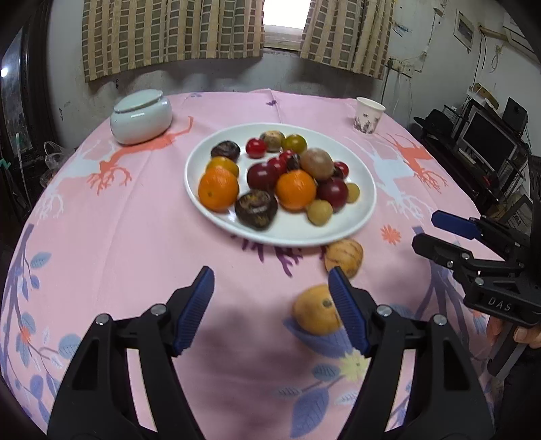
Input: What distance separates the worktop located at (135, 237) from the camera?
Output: approx. 20.0 cm
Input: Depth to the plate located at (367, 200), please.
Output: approx. 24.9 cm
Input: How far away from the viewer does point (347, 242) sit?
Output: approx. 18.7 cm
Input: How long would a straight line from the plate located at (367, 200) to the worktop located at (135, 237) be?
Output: approx. 28.7 cm
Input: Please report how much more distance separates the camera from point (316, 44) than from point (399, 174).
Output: approx. 34.1 cm
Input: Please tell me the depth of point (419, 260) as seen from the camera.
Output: approx. 22.2 cm
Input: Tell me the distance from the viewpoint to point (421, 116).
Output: approx. 105.3 cm
